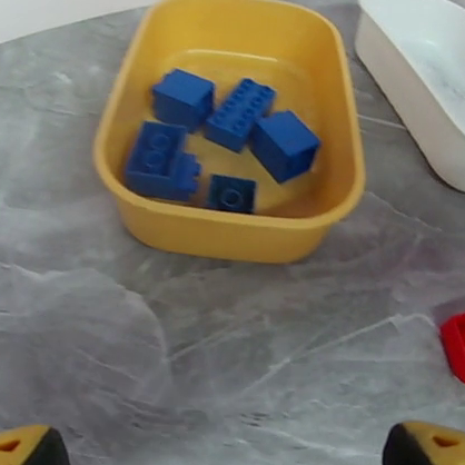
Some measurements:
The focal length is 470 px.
Q1. In the photo, does the yellow tray located at (114, 126) need to be moved right or left to come in line with the stationary gripper?
A1. Right

Q2. With the white tray located at (431, 105) as the goal, is the required motion of the yellow tray located at (114, 126) to the left or to the right in the image?
A2. Right

